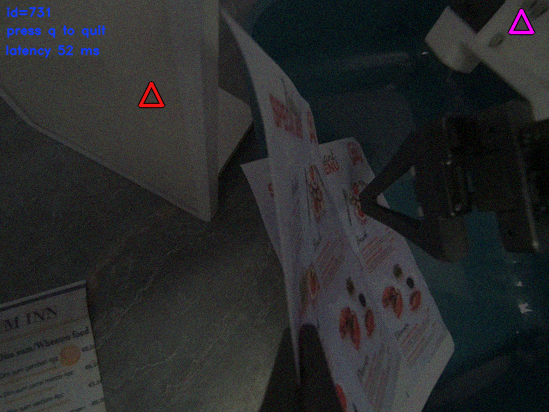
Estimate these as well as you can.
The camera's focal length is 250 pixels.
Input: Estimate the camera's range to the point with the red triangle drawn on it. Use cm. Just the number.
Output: 11.1
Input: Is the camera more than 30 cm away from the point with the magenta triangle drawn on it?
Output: no
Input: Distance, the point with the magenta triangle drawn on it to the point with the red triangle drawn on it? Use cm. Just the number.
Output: 18.2
